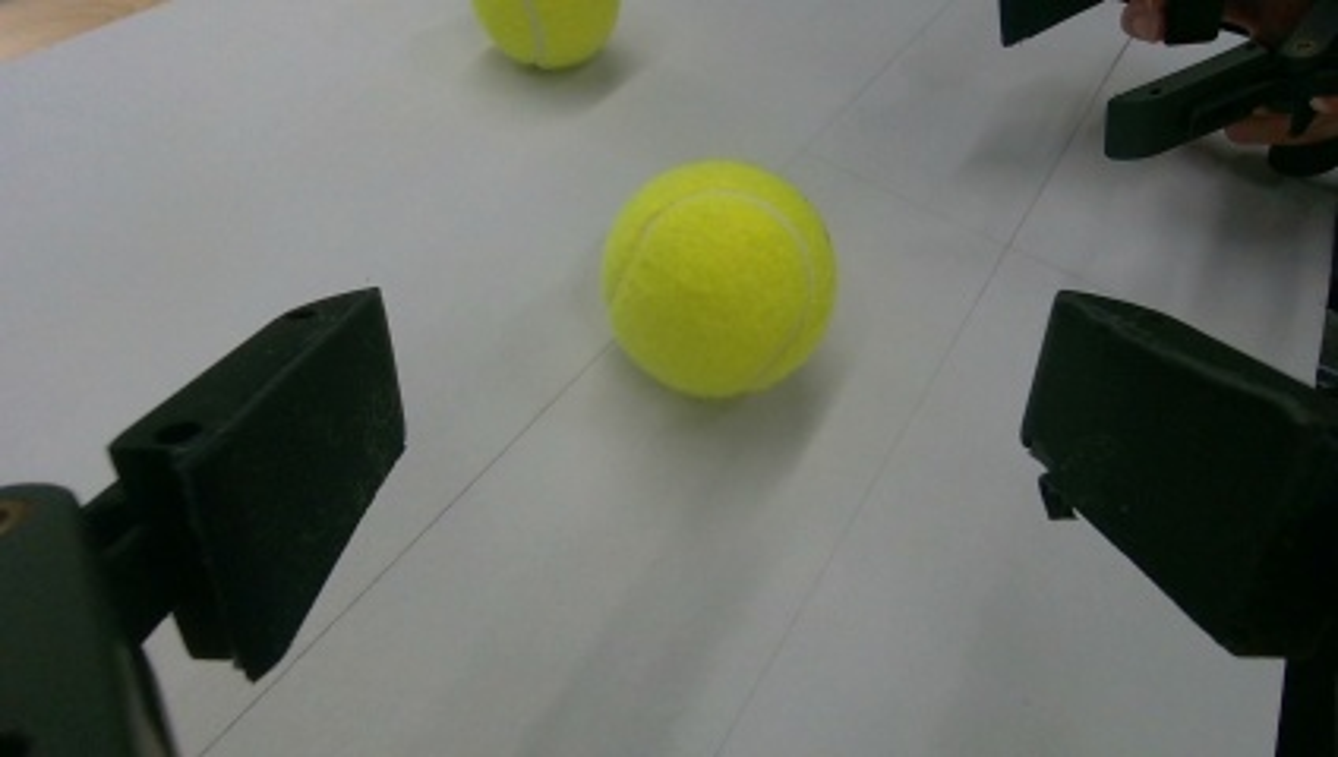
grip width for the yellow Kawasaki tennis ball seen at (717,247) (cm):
6.1
